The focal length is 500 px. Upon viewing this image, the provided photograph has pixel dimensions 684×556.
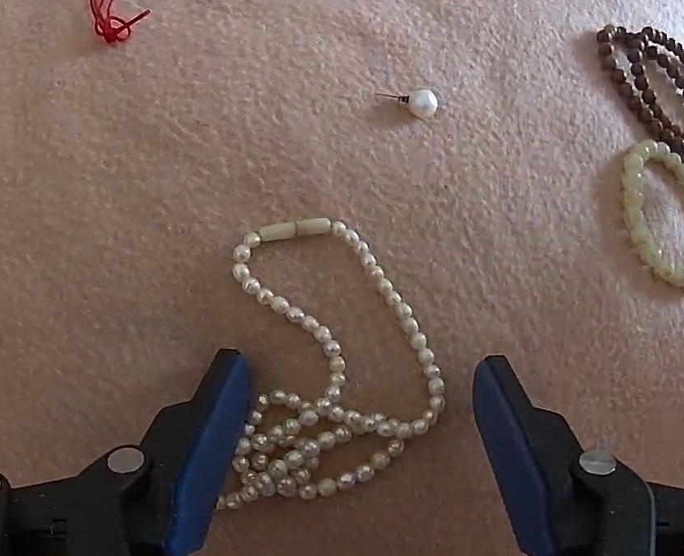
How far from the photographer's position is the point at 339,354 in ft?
0.41

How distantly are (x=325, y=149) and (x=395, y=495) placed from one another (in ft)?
0.32

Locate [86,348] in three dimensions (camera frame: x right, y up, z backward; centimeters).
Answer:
(-6.4, -1.9, -11.5)

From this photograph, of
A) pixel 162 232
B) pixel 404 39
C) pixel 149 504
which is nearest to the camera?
pixel 149 504

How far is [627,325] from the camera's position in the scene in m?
0.14

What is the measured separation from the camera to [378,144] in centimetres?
14.5

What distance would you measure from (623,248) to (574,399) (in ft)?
0.18

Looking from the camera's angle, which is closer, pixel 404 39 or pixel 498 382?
pixel 498 382

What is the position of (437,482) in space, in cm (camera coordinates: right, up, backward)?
(2.4, -5.3, -12.2)

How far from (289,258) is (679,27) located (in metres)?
0.24

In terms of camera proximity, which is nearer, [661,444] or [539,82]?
[661,444]

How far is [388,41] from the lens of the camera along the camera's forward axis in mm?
157

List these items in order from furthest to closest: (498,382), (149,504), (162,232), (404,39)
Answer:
(404,39) > (162,232) > (498,382) > (149,504)

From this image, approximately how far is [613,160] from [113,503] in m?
0.18

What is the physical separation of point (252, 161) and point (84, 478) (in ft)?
0.31

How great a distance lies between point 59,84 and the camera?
13.2 centimetres

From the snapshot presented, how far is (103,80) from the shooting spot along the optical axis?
0.14 meters

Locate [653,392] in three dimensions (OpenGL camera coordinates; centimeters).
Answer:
(10.1, -4.0, -14.0)

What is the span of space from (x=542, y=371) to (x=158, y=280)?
108mm

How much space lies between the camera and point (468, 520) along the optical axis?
12.0cm

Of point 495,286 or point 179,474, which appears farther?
point 495,286

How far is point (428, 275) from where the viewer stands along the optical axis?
13.6 centimetres

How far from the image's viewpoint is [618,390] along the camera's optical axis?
0.14 metres
